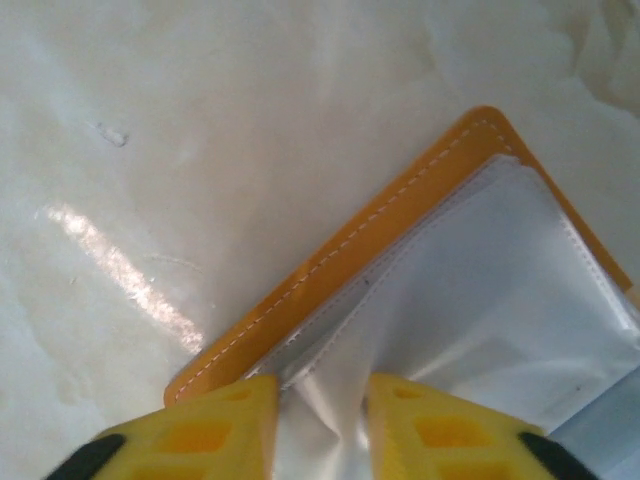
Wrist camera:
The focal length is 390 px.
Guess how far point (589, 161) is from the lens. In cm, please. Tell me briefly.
The depth at point (589, 161) is 9.6 centimeters.

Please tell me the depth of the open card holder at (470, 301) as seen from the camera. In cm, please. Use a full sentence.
Relative to the camera, the open card holder at (470, 301) sits at a depth of 8.8 centimeters.

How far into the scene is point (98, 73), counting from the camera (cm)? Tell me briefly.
Point (98, 73) sits 8.9 centimeters from the camera.

